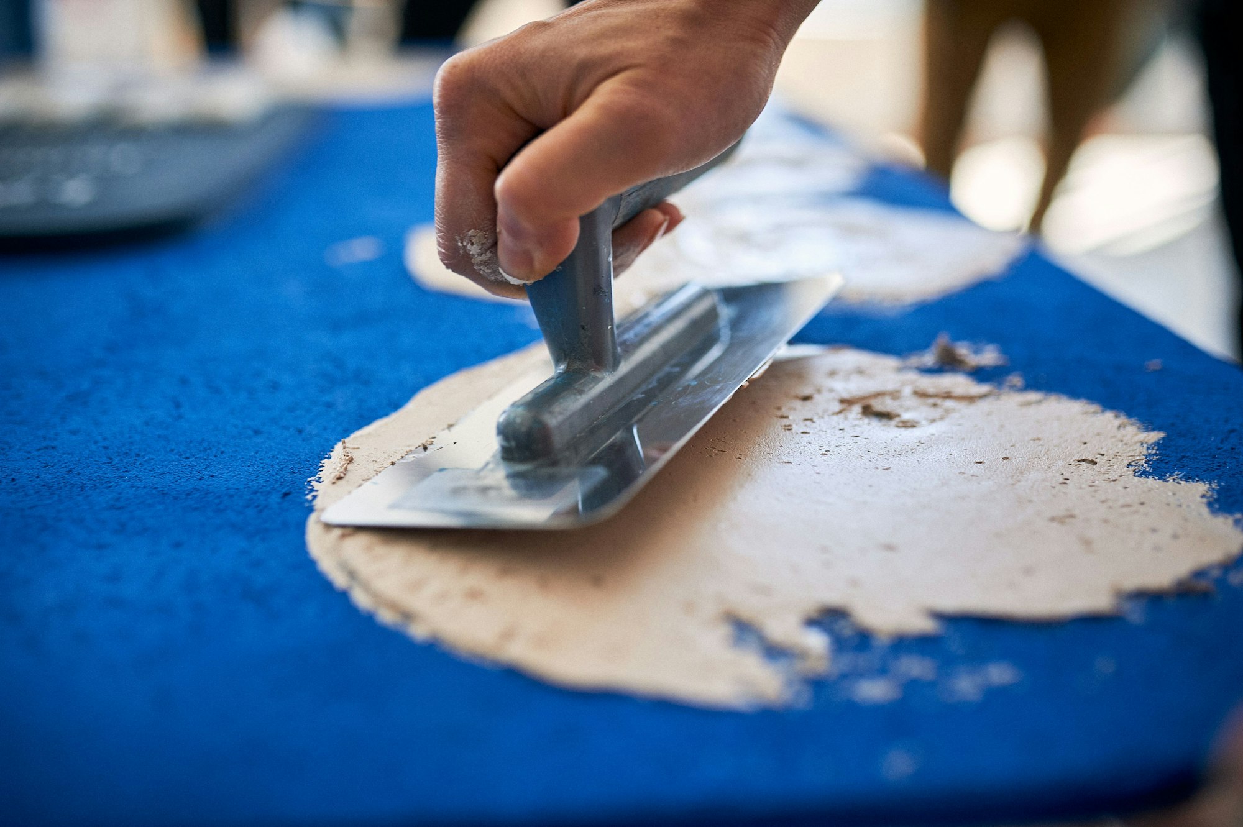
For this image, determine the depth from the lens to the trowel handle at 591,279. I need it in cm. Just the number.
42.0

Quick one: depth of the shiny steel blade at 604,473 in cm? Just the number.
37.6

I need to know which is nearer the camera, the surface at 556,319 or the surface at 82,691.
surface at 82,691

